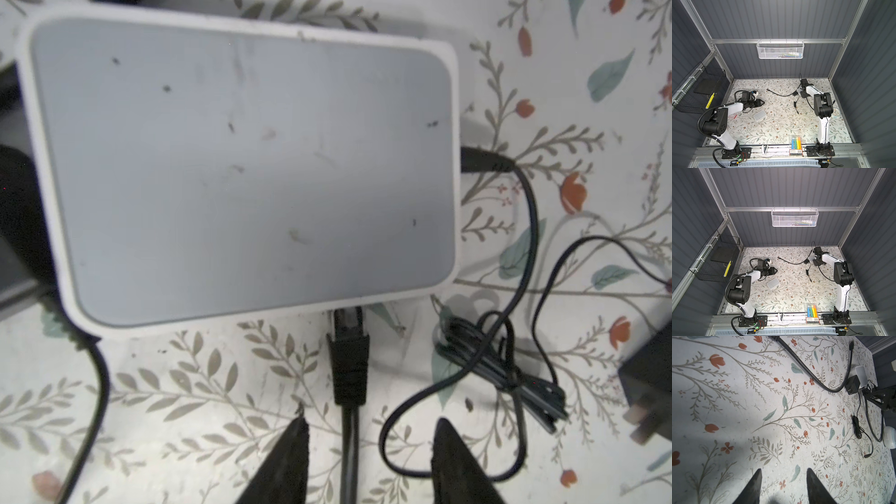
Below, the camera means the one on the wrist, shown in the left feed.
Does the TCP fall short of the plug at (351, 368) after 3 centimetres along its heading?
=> No
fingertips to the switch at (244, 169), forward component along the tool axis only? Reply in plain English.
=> Along the gripper's pointing direction, the switch at (244, 169) lies ahead of the fingertips by 1.9 centimetres.
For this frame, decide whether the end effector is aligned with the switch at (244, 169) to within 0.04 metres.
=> No
